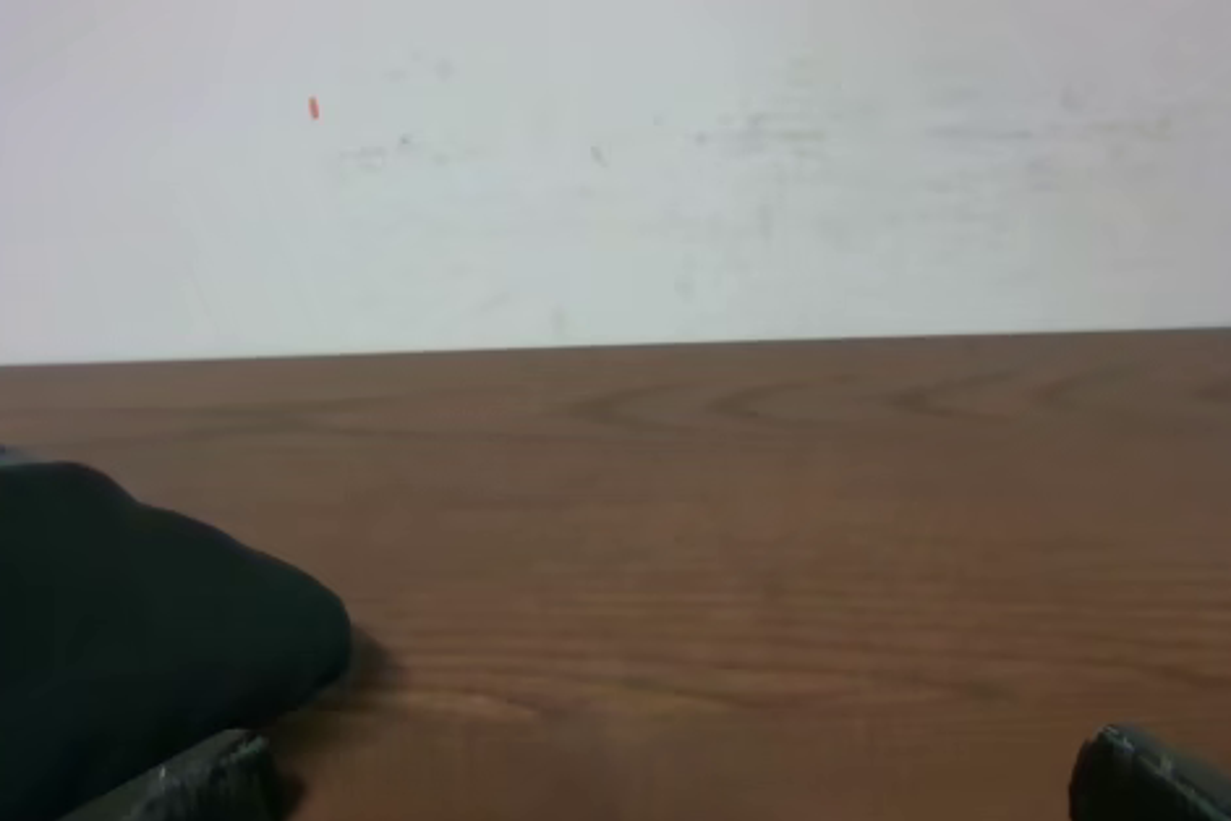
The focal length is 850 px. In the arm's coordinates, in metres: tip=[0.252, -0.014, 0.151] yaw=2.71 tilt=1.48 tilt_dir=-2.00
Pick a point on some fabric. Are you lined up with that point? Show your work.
Fabric: pixel (74, 636)
Going straight down, the gripper lands: below the image
Gap right in the image: about -0.163 m
Gap up in the image: about 0.105 m
Image right, in the arm's axes = (cos(yaw), sin(yaw)) = (cos(2.71), sin(2.71)) = (-0.908, 0.418)
Image up, in the arm's axes = (-sin(yaw), cos(yaw)) = (-0.418, -0.908)
Move = gap right * image right + gap up * image up = -0.163 * (-0.908, 0.418) + 0.105 * (-0.418, -0.908) = (0.104, -0.163) m
Goal = tip + move = (0.252, -0.014) + (0.104, -0.163) = (0.356, -0.177) m
Distance to move = sqrt(0.104^2 + (-0.163)^2) = 0.193 m
Lined up (within 0.02 m)? 0.193 >= 0.02, so no
